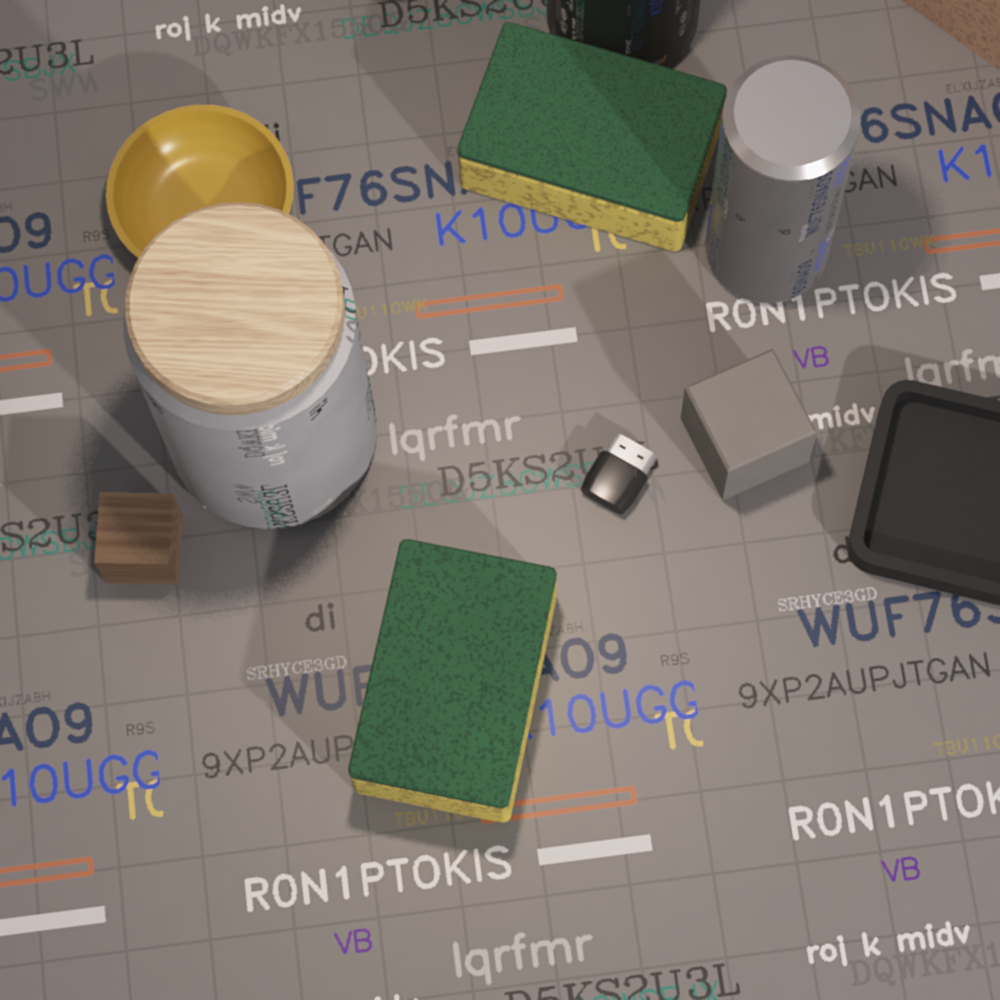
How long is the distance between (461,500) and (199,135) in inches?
7.91

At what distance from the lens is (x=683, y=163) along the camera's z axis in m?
1.121

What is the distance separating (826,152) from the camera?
1016 mm

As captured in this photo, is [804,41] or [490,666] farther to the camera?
[804,41]

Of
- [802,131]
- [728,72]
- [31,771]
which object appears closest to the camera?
[802,131]

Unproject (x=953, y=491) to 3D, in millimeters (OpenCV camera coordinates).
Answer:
(190, -4, 1111)

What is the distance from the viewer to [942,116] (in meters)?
1.167

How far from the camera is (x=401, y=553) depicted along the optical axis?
1.073m

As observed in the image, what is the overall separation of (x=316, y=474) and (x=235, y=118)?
18.3cm

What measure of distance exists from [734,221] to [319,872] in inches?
12.27

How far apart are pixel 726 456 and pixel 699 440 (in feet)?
0.099

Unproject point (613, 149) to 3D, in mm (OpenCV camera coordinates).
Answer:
(48, -148, 1123)

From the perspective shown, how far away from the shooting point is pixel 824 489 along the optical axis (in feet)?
3.660

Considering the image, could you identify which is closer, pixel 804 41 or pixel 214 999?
pixel 214 999

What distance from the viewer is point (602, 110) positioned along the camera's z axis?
1.129 m

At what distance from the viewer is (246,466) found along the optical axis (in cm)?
103.1

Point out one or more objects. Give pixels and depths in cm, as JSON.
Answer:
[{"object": "sponge", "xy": [453, 680], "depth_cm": 105.7}, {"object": "block", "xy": [747, 424], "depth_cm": 108.2}]

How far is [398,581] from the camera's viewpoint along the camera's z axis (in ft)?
3.509
